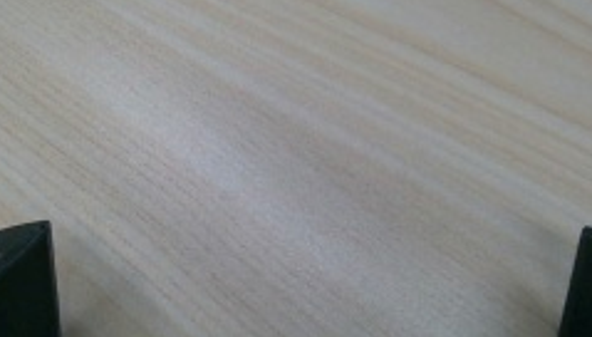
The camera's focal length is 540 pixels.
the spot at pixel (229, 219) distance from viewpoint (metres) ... 0.11
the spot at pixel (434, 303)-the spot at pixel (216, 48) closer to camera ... spot at pixel (434, 303)
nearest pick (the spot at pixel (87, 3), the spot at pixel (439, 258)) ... spot at pixel (439, 258)
